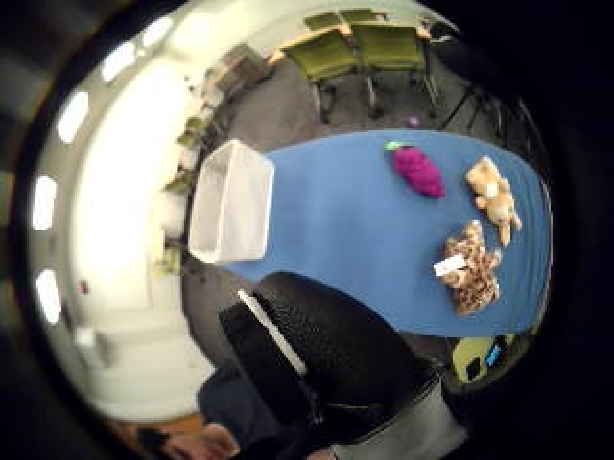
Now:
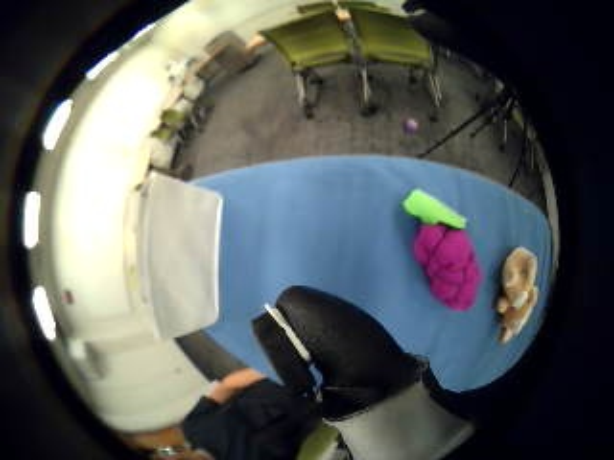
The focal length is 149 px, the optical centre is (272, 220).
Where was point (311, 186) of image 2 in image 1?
[336, 147]
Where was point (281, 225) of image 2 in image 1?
[319, 170]
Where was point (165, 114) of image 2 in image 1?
[190, 121]
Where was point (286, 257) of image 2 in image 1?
[324, 188]
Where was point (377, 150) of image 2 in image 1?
hidden
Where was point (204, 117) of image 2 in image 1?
[227, 125]
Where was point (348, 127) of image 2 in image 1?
[358, 128]
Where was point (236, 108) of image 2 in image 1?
[258, 116]
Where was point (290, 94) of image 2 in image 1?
[307, 103]
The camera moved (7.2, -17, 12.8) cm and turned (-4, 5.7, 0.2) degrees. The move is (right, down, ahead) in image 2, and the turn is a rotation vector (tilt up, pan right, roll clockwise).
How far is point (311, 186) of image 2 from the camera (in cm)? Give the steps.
Same point in image 1: (336, 147)
Lens distortion: too large to triangulate
Depth by eye ≈ 22.9 cm
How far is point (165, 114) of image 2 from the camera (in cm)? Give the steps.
Same point in image 1: (190, 121)
Lens distortion: too large to triangulate
Depth by eye ≈ 155.4 cm
